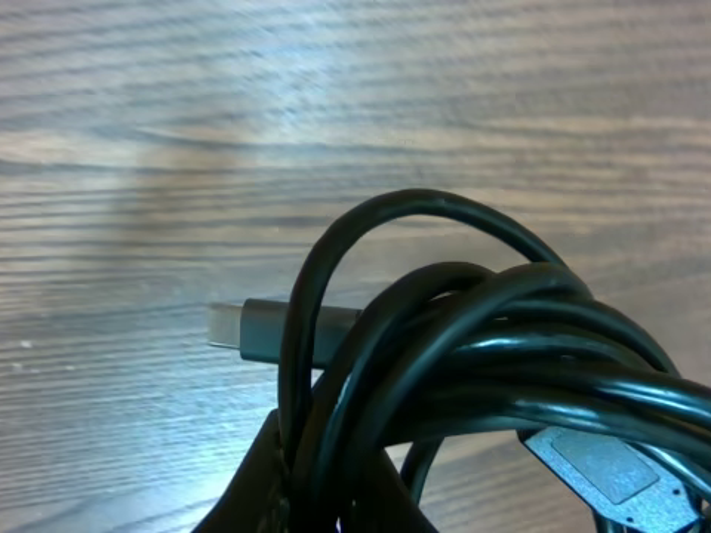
the spot at x=612, y=242 or the spot at x=73, y=450 in front - the spot at x=73, y=450
Distance (the spot at x=61, y=273, the spot at x=612, y=242) - 25.8 cm
depth of the spot at x=254, y=271 - 20.7 cm
the spot at x=335, y=36 depth value - 19.1 cm
